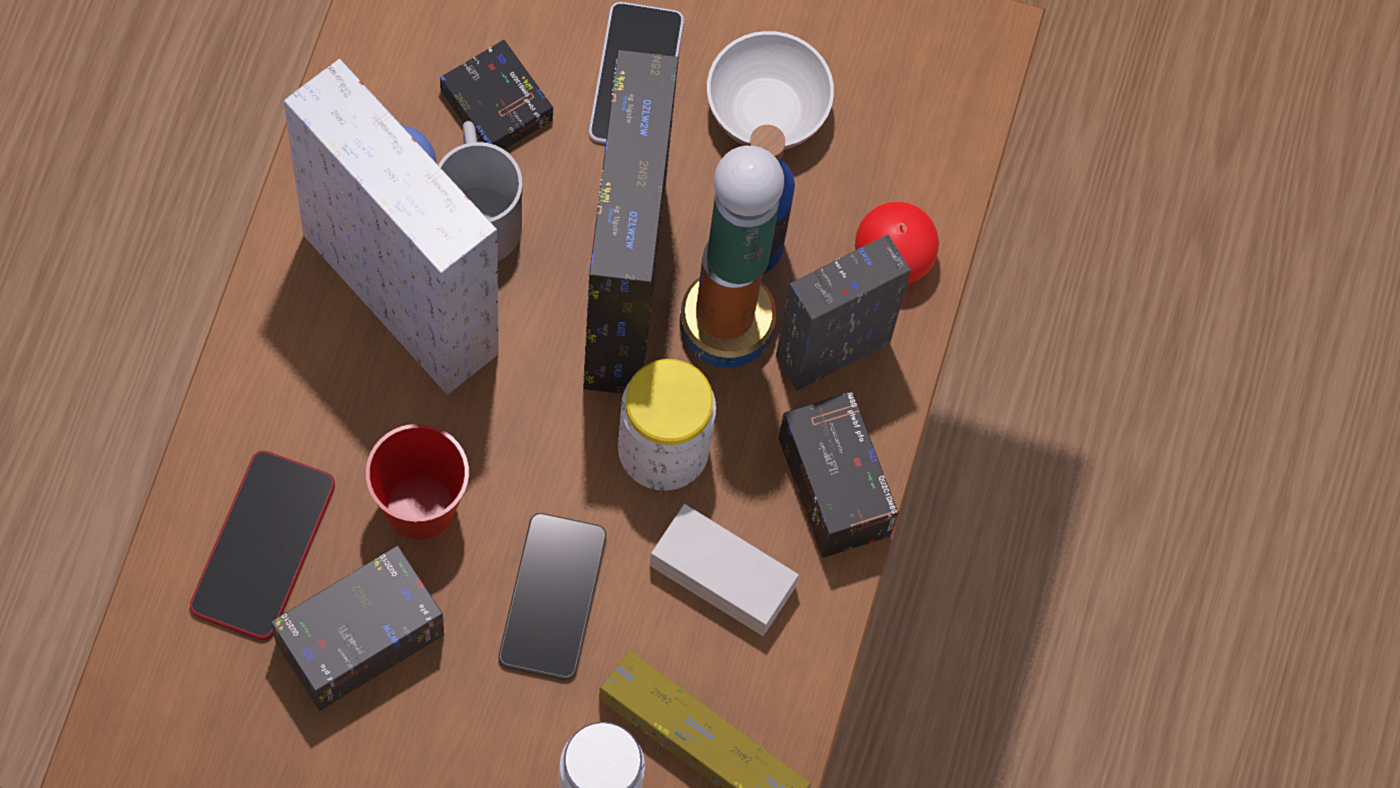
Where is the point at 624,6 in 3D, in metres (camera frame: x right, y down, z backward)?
(-0.070, -0.358, -3.242)

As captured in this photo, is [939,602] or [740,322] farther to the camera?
[939,602]

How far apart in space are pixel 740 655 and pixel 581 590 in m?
0.15

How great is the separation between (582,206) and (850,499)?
38.5cm

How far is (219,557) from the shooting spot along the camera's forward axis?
9.980ft

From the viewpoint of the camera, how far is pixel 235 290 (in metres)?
3.14

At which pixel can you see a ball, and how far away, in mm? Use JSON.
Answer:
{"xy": [748, 180], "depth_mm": 2807}

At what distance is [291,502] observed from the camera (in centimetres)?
306.2

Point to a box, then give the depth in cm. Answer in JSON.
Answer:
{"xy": [394, 226], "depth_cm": 286.3}

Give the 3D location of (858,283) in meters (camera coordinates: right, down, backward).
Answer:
(0.134, -0.094, -2.977)

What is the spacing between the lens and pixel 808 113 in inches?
126.40

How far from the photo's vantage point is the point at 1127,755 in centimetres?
390.9

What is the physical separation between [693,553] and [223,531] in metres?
0.41

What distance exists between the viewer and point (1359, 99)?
4.20m

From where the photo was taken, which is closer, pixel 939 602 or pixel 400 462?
pixel 400 462

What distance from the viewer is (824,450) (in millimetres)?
3039

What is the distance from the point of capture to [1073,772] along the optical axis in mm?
3899

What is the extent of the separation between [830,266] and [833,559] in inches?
10.67

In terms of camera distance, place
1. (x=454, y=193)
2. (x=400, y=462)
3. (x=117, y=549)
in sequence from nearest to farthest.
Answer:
(x=454, y=193), (x=400, y=462), (x=117, y=549)
